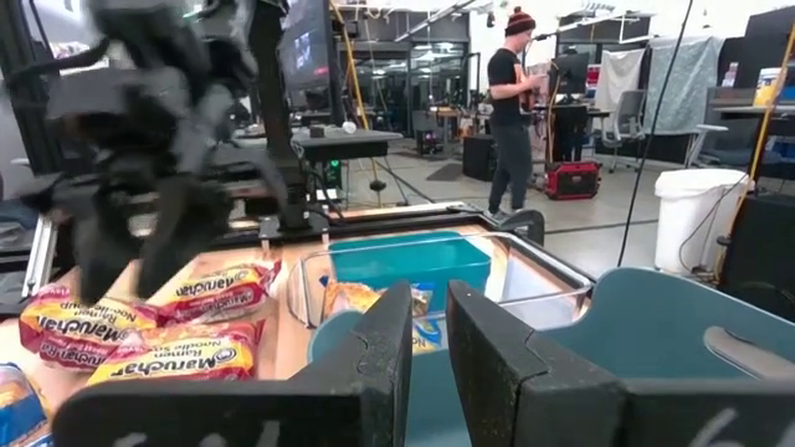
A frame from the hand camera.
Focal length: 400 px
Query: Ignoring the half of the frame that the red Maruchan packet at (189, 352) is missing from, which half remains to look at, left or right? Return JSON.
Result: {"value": "left"}
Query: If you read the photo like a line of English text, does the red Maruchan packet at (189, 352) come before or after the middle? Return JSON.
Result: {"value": "before"}
